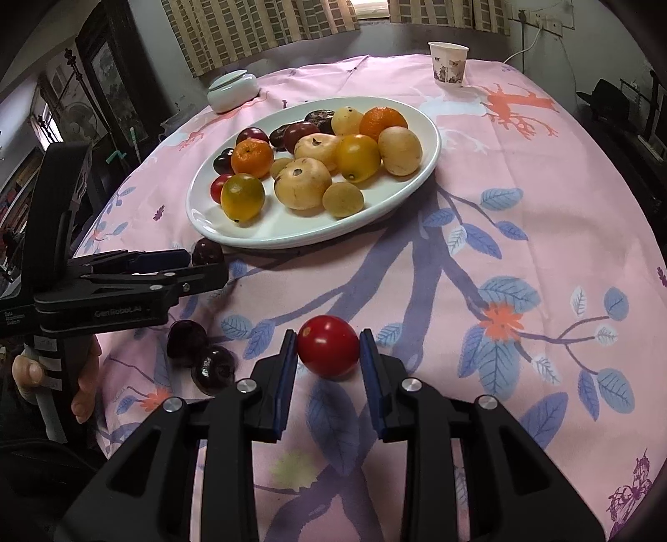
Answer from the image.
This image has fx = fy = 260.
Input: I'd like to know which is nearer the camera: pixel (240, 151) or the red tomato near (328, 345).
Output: the red tomato near (328, 345)
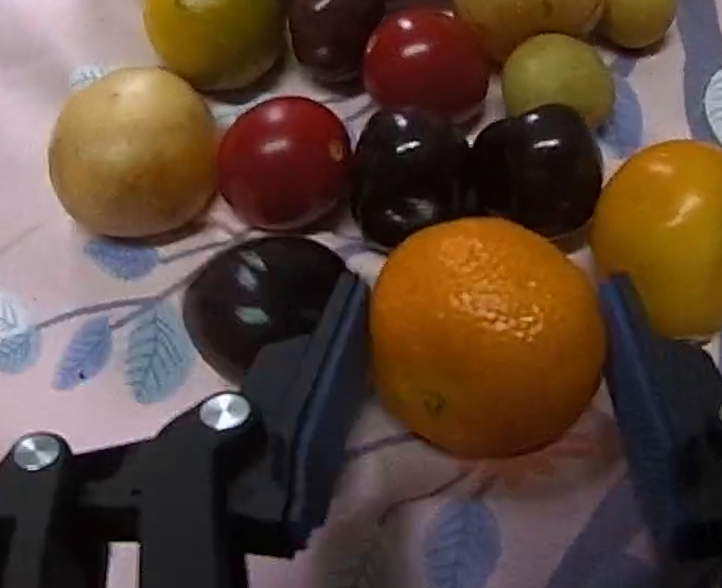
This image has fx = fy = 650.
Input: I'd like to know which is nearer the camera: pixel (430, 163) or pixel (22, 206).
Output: pixel (430, 163)
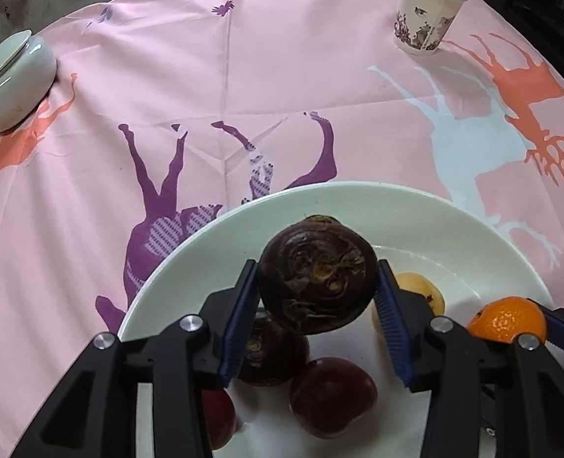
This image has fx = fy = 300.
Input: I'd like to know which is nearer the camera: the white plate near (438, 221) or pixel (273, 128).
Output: the white plate near (438, 221)
